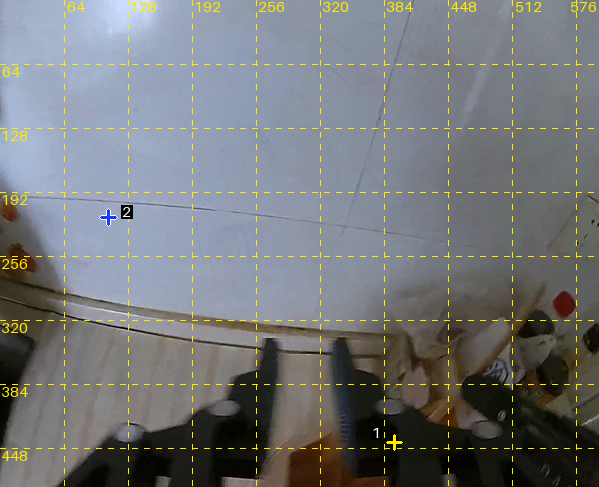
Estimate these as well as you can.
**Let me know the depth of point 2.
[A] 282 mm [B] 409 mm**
A

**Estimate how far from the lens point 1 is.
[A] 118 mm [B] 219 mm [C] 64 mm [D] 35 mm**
C

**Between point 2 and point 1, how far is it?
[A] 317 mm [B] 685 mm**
A

